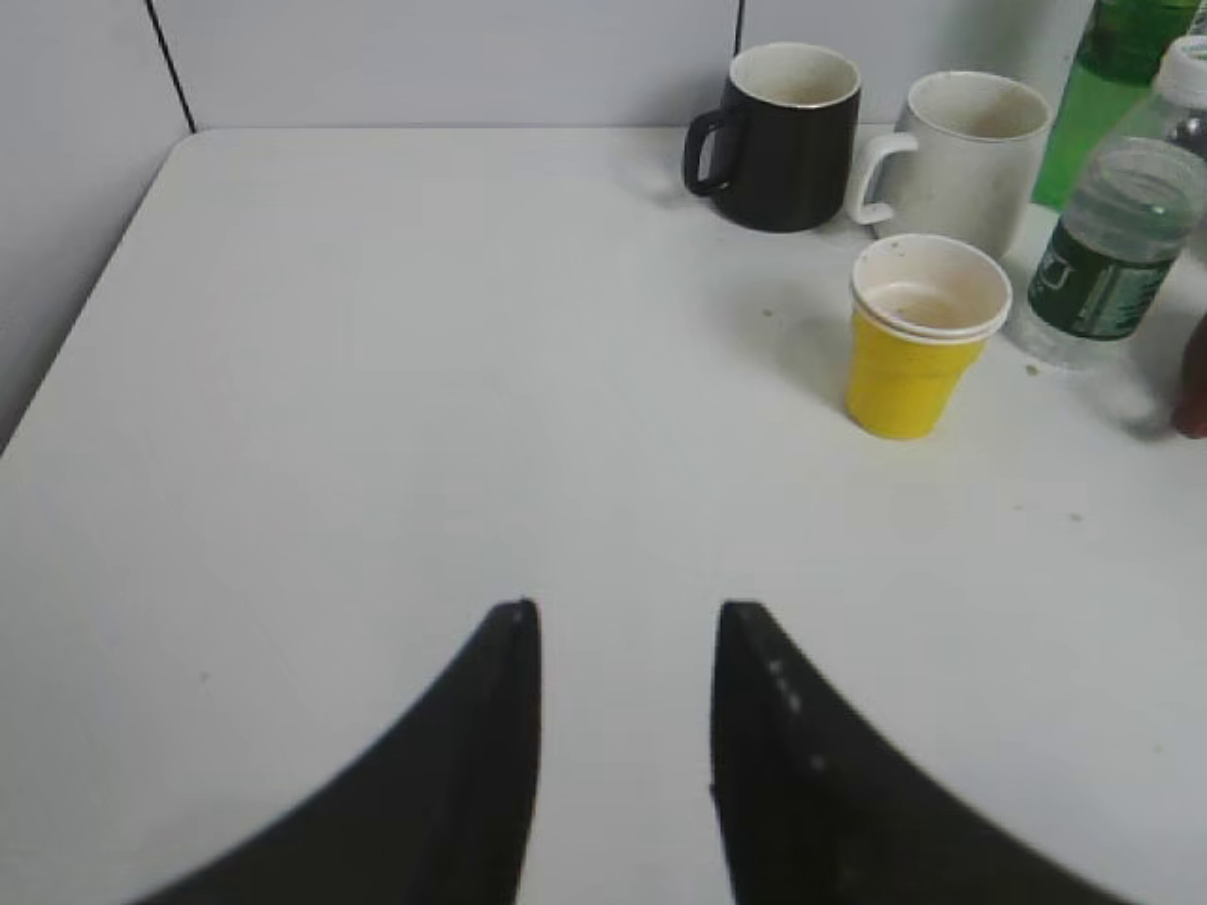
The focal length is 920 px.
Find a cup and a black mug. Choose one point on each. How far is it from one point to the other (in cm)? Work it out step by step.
Cup: pixel (957, 164), depth: about 52.9 cm
Black mug: pixel (785, 121), depth: about 55.0 cm
Offset across the image: about 9.8 cm
Depth offset = 55.0 - 52.9 = 2.1 cm
Distance = sqrt(offset across the image^2 + depth offset^2) = sqrt(9.8^2 + 2.1^2) = 10.0 cm
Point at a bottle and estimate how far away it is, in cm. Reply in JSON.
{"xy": [1138, 202], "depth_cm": 44.6}
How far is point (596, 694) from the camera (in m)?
0.371
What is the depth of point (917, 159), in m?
0.539
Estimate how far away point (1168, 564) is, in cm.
42.0
